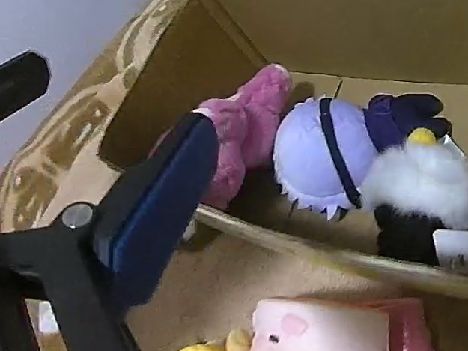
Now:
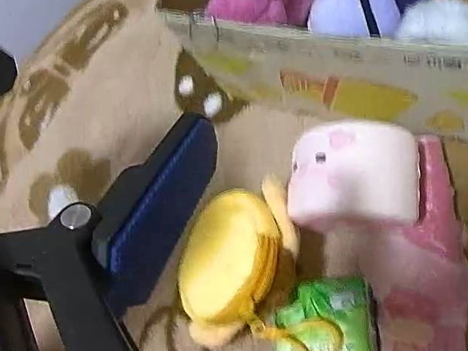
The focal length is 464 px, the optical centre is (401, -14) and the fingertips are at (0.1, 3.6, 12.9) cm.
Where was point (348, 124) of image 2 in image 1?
[303, 307]
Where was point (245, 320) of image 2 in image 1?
out of view
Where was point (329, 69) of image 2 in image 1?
[288, 245]
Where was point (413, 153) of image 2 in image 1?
[380, 334]
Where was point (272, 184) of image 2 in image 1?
[237, 343]
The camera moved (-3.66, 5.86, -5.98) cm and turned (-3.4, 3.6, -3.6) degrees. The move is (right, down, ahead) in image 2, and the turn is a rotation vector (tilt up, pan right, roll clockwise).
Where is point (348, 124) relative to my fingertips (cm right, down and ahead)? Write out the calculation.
Match in image 1: (303, 307)
Lens distortion: too large to triangulate
Depth by eye ≈ 23.3 cm
Right of the camera ≈ -2.7 cm
Down from the camera ≈ 7.1 cm
From the fingertips = (right, down, depth) - fingertips = (-2.7, 7.1, 23.3) - (0.1, 3.6, 12.9) = (-2.8, 3.5, 10.4) cm
Is that point where the fingertips would close? no
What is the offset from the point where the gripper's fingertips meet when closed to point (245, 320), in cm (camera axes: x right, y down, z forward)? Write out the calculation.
Match in image 1: out of view, so can't triangulate
Depth by eye ≈ 18.4 cm
Right of the camera ≈ -8.0 cm
Down from the camera ≈ 17.3 cm
From the fingertips = (right, down, depth) - fingertips = (-8.0, 17.3, 18.4) - (0.1, 3.6, 12.9) = (-8.1, 13.7, 5.5) cm
Is that point where the fingertips would close? no
